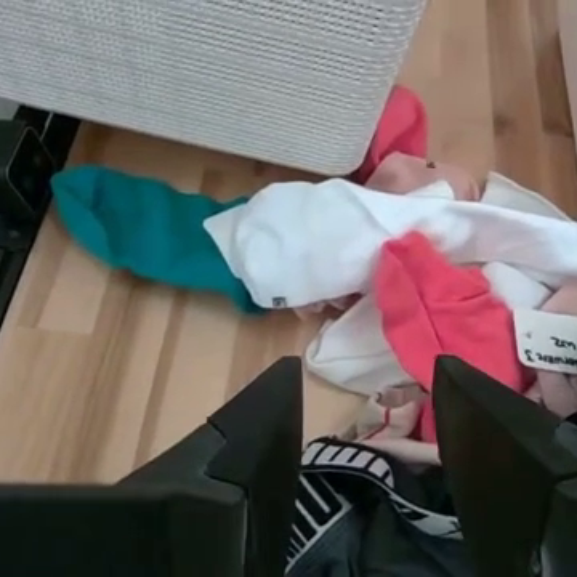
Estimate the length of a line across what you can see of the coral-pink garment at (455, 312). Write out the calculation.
Physical span ≈ 6.7 cm
Endpoints: (383, 326), (503, 304)
Span in the image = √((503 − 383)² + (326 − 304)²) = 122 px
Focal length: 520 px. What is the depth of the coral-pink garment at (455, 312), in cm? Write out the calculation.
Depth = focal length × physical span ÷ span in the image = 520 × 6.7 ÷ 122 = 28.6 cm
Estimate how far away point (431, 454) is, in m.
0.25
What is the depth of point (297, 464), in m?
0.09
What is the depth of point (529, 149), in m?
0.42
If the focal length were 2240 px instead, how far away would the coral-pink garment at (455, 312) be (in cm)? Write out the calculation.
Depth = focal length × physical span ÷ span in the image = 2240 × 6.7 ÷ 122 = 123.0 cm
